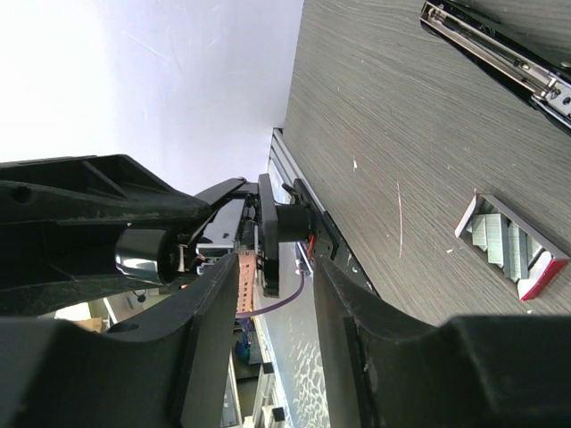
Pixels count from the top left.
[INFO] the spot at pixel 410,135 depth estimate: 346 mm.
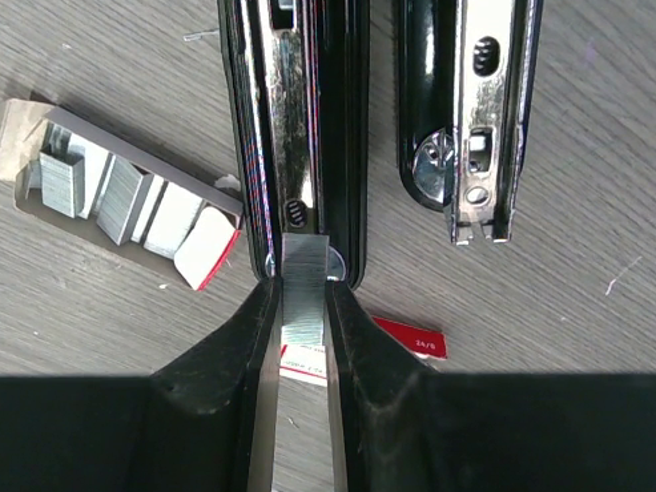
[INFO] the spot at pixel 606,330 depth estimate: 212 mm.
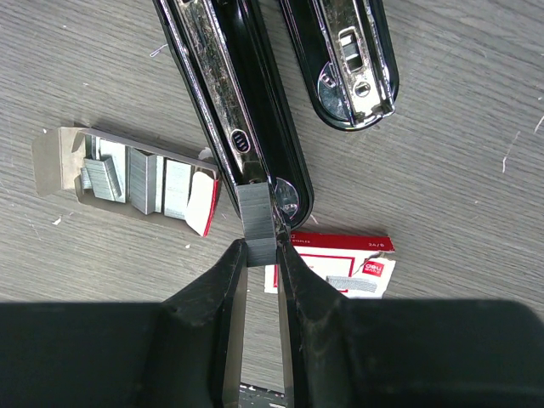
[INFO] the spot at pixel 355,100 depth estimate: 115 mm.
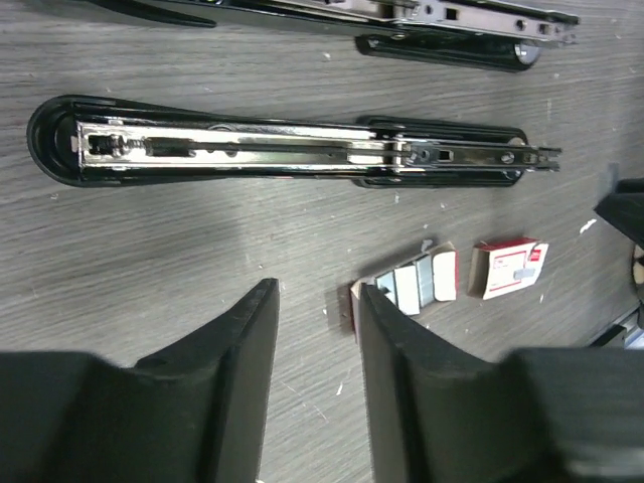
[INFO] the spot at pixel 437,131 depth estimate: 220 mm.
